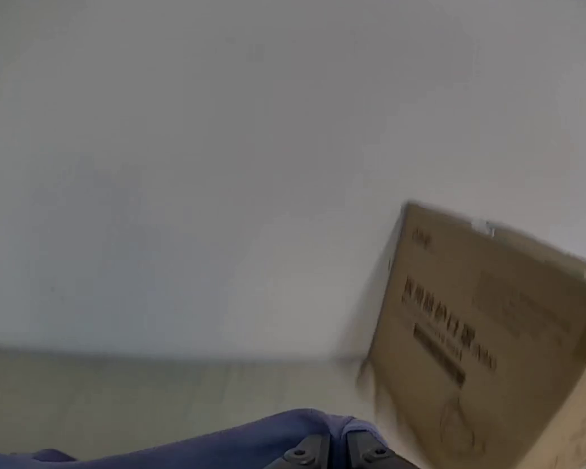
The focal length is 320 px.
Question: Please verify whether the lens is less than 1.3 meters from the point at (527, 104). Return a boolean.
Answer: true

Question: What is the depth separation between the point at (546, 404) and the point at (211, 392), the farther of the two? In m, please. Roughly is fine.
Answer: 0.36 meters

Question: Compute the norm of the vector from the point at (548, 99) to the point at (533, 184). In m, please. Roughly is fine.
Answer: 0.30 meters

Question: Estimate how far from the lens the point at (302, 357) is. In m, please. Roughly is fine.
Answer: 0.87 meters

Question: How far away from the viewer does the point at (393, 298) sit? In m, please. Roughly is fine.
Answer: 0.82 meters

Question: what is distance of the point at (548, 99) to the camera
In m, please. Roughly is fine.
Answer: 0.77 meters

Question: what depth is the point at (533, 184) at
In m, please. Roughly is fine.
Answer: 0.85 meters

Question: Judging from the image, how far is the point at (393, 298) from the point at (302, 357)? In m, please. Roughly is fine.
Answer: 0.31 meters

